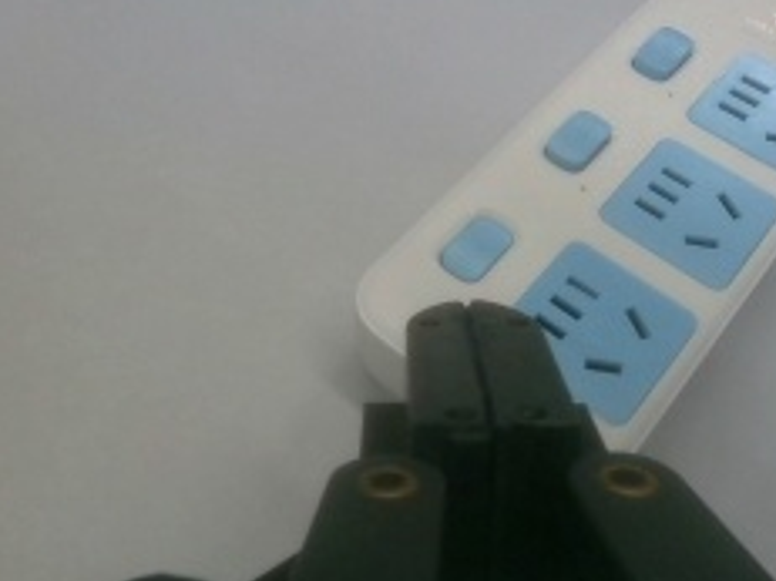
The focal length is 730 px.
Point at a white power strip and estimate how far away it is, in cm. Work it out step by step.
Pixel: (619, 219)
Edge pixels: (517, 127), (746, 291)
Apparent size = sqrt((746 - 517)^2 + (291 - 127)^2) = 282 px
Physical size: about 6.9 cm
Distance = focal length * physical size / apparent size = 730 * 6.9 / 282 = 17.9 cm
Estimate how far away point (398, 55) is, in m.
0.243
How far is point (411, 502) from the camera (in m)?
0.070
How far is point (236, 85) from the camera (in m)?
0.236
